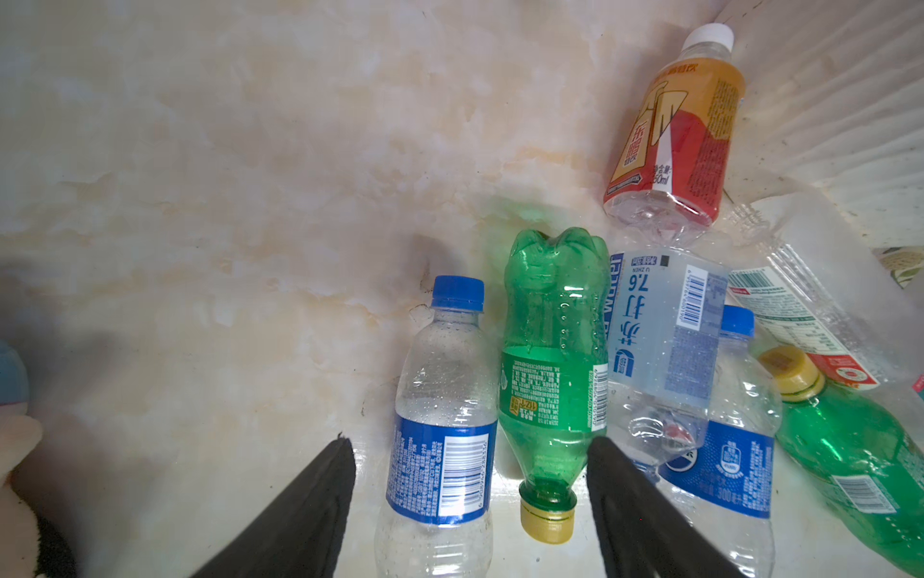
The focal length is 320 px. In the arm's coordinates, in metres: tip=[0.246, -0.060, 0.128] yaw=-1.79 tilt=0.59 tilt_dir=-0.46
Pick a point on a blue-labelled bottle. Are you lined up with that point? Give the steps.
Blue-labelled bottle: at (439, 425)
Spot straight below the gripper: (446, 402)
Gap right in the picture ~ -0.004 m
Gap up in the picture ~ -0.009 m
Picture right, in the arm's axes = (cos(yaw), sin(yaw)) = (cos(-1.79), sin(-1.79)) = (-0.217, -0.976)
Picture up, in the arm's axes = (-sin(yaw), cos(yaw)) = (0.976, -0.217)
Move = gap right * picture right + gap up * picture up = -0.004 * (-0.217, -0.976) + (-0.009) * (0.976, -0.217) = (-0.008, 0.006) m
Target = tip + move = (0.246, -0.060) + (-0.008, 0.006) = (0.238, -0.054) m
Length of the move = sqrt((-0.008)**2 + 0.006**2) = 0.010 m
Lined up (within 0.02 m)? 0.010 < 0.02, so yes
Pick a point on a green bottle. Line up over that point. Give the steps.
Green bottle: at (549, 350)
Spot straight below the gripper: (446, 402)
Gap right in the picture ~ 0.052 m
Gap up in the picture ~ 0.022 m
Picture right, in the arm's axes = (cos(yaw), sin(yaw)) = (cos(-1.79), sin(-1.79)) = (-0.217, -0.976)
Picture up, in the arm's axes = (-sin(yaw), cos(yaw)) = (0.976, -0.217)
Move = gap right * picture right + gap up * picture up = 0.052 * (-0.217, -0.976) + 0.022 * (0.976, -0.217) = (0.010, -0.056) m
Target = tip + move = (0.246, -0.060) + (0.010, -0.056) = (0.256, -0.116) m
Length of the move = sqrt(0.010**2 + (-0.056)**2) = 0.057 m
Already lined up (within 0.02 m)? 0.057 >= 0.02, so no
